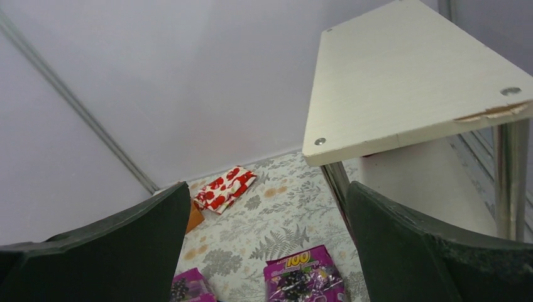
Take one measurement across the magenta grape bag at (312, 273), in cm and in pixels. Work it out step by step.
True size ≈ 14.0 cm
Edges: (265, 277), (339, 272)
Size in pixels = √((339 − 265)² + (277 − 272)²) = 74 px
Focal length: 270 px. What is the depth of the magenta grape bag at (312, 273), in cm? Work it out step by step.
Depth = focal length × true size ÷ size in pixels = 270 × 14.0 ÷ 74 = 51.1 cm
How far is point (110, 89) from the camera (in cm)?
95.3
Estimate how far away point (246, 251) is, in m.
0.684
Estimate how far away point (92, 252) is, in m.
0.067
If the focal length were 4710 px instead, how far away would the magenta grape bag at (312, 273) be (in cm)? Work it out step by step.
Depth = focal length × true size ÷ size in pixels = 4710 × 14.0 ÷ 74 = 891.1 cm
